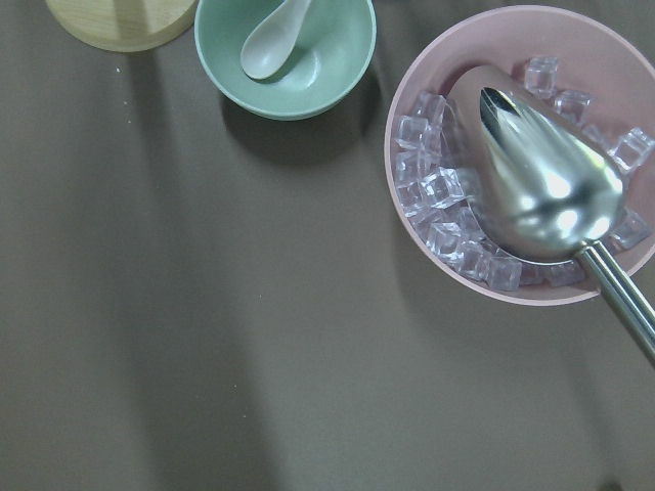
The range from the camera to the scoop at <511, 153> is 320 millimetres.
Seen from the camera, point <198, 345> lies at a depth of 385 millimetres.
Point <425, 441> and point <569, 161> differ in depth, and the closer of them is point <569, 161>.
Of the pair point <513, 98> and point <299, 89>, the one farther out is point <299, 89>.
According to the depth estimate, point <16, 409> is 376 millimetres from the camera.
